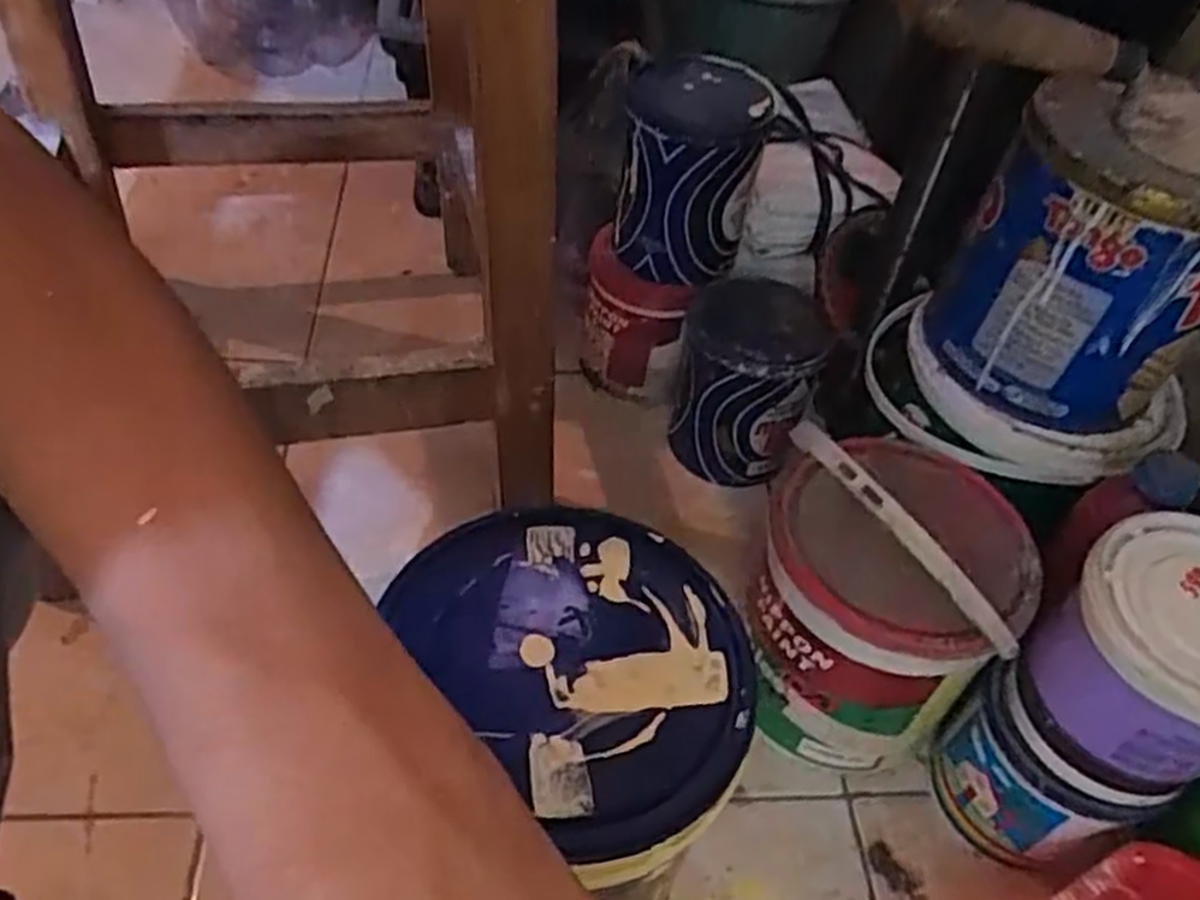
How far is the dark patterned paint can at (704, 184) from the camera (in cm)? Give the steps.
Endpoints: (712, 61), (649, 282)
Physical size ~ 17.6 cm
Apparent size = sqrt((712 - 649)**2 + (282 - 61)**2) = 230 px
Focal length ~ 930 px
Distance = focal length * physical size / apparent size = 930 * 17.6 / 230 = 71.2 cm
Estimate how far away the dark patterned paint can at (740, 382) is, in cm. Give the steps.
Endpoints: (783, 283), (701, 479)
Physical size ~ 17.1 cm
Apparent size = sqrt((783 - 701)**2 + (479 - 283)**2) = 212 px
Distance = focal length * physical size / apparent size = 930 * 17.1 / 212 = 75.0 cm
